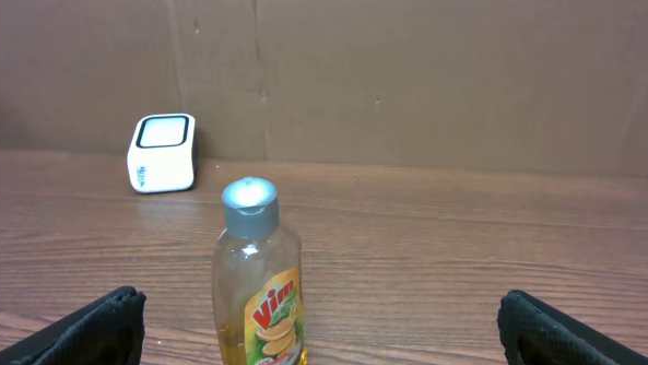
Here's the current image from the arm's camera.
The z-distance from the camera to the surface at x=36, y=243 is 42 centimeters.
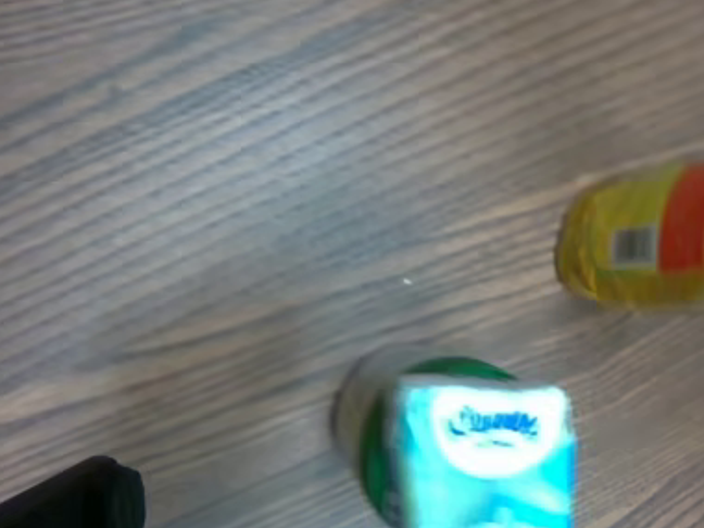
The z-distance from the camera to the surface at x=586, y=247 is 26 centimeters.
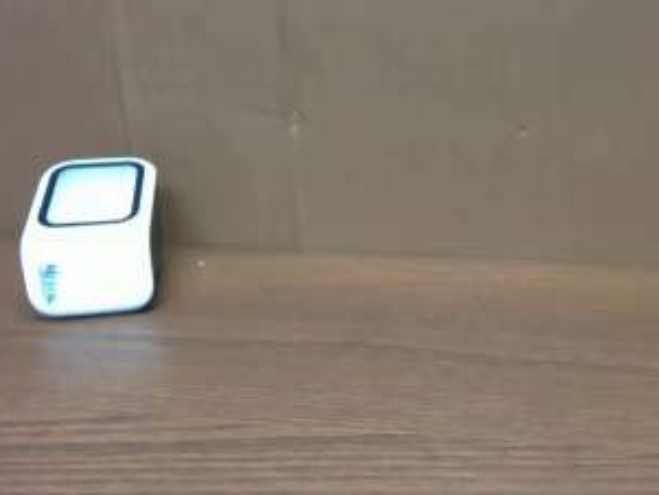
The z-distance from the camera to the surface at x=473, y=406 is 42 centimeters.
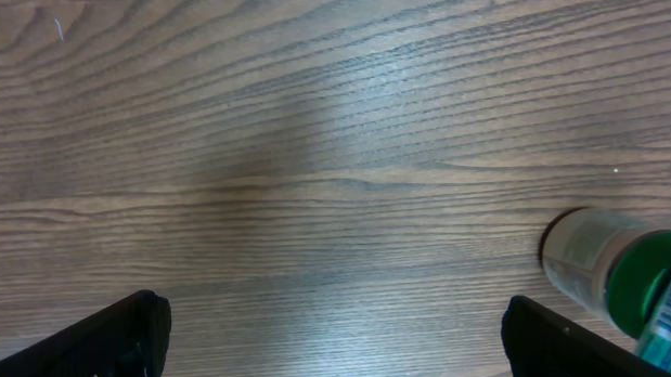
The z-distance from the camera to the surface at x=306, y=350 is 26 centimeters.
